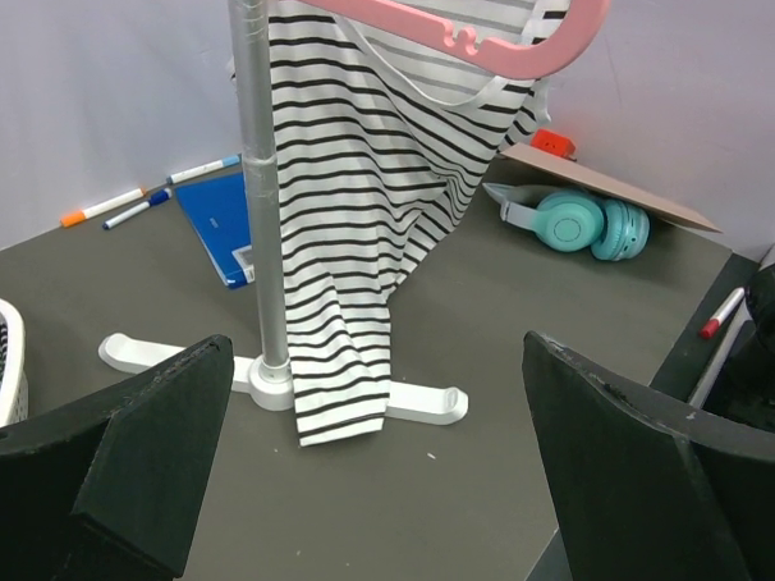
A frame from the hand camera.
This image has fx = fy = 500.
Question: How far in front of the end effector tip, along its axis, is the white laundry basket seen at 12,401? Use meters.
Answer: 0.09

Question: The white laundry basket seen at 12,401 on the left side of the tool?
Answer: Yes

